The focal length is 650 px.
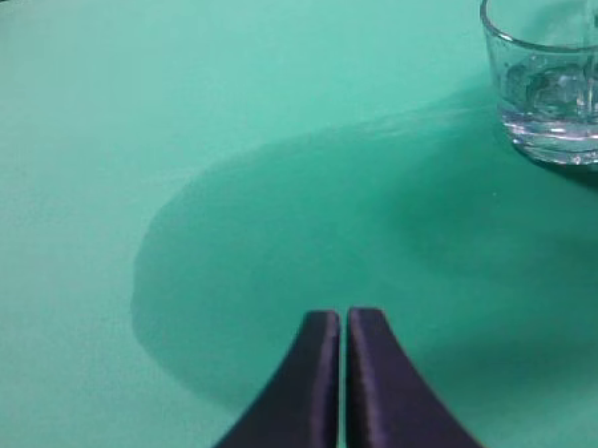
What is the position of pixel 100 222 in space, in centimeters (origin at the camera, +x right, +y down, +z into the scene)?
(-11.3, -0.1, 38.0)

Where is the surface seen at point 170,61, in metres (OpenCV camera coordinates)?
(-0.098, -0.124, 0.498)

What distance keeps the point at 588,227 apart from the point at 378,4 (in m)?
0.267

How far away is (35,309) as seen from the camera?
342 mm

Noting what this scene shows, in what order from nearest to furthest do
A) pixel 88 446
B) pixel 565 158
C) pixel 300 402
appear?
pixel 300 402 < pixel 88 446 < pixel 565 158

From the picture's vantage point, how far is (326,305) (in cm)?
30.0

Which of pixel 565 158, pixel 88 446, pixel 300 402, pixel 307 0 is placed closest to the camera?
pixel 300 402

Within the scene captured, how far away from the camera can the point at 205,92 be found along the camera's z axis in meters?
0.457

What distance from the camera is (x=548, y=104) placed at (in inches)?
11.99

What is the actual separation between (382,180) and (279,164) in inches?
2.56

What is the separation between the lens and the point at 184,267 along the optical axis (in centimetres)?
33.8

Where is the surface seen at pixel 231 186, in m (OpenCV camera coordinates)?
(-0.038, -0.021, 0.377)

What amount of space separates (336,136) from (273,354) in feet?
0.496

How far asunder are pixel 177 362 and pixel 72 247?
11.3cm

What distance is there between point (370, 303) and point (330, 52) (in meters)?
0.227

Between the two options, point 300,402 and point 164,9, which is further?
point 164,9

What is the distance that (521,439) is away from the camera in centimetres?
23.6

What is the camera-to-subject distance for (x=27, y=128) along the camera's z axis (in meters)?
0.470

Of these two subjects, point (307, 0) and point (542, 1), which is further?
point (307, 0)

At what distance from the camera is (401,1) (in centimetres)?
48.5

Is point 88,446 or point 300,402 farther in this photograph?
point 88,446

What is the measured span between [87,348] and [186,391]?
61 mm

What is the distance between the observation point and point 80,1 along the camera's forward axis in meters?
0.608
